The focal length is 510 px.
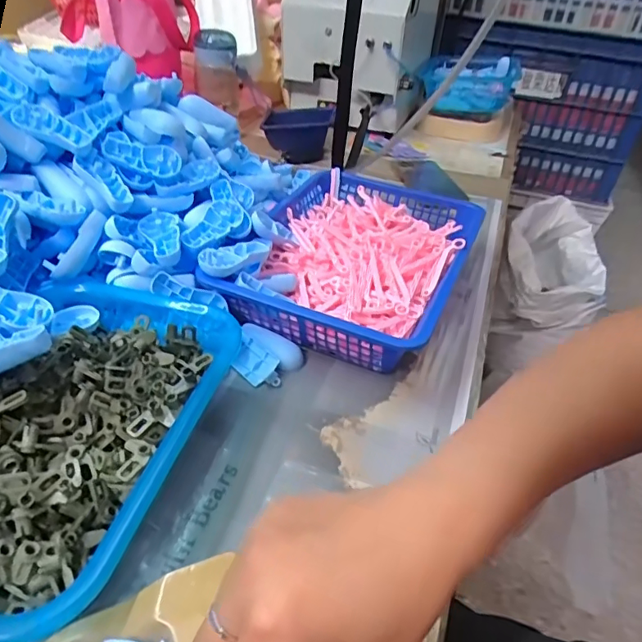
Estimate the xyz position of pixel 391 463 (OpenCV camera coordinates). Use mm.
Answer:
(52, 106, 379)

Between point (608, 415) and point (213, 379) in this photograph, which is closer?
point (608, 415)

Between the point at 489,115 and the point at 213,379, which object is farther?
the point at 489,115

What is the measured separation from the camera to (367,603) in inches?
7.35

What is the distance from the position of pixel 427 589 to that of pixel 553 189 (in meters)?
1.570

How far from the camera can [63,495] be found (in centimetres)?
29.7

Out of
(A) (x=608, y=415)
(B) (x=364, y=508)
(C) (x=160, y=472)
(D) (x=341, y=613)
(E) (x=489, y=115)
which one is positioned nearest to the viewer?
(D) (x=341, y=613)

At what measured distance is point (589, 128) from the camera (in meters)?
1.338

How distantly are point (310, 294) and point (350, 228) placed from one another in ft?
0.314

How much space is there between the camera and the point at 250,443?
38.4cm

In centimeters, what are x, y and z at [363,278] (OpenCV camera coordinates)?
(4.2, -4.1, 49.4)

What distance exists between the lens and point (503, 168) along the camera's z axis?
86.9 cm

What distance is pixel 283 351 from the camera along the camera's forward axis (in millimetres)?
453

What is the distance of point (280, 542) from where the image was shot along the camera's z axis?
0.202 metres

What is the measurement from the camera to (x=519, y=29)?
137.9cm

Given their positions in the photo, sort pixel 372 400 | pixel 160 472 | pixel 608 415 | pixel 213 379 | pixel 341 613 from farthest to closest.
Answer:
pixel 372 400
pixel 213 379
pixel 160 472
pixel 608 415
pixel 341 613

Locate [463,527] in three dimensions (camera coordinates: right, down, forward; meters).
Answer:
(0.057, 0.083, 0.203)

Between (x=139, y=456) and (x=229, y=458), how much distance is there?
0.255 feet

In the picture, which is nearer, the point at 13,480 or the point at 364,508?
the point at 364,508

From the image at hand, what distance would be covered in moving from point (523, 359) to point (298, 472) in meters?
0.938

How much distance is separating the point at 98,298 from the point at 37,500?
186 millimetres

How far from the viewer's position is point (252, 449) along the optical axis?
0.380 m

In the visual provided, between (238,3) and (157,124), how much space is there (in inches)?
25.57
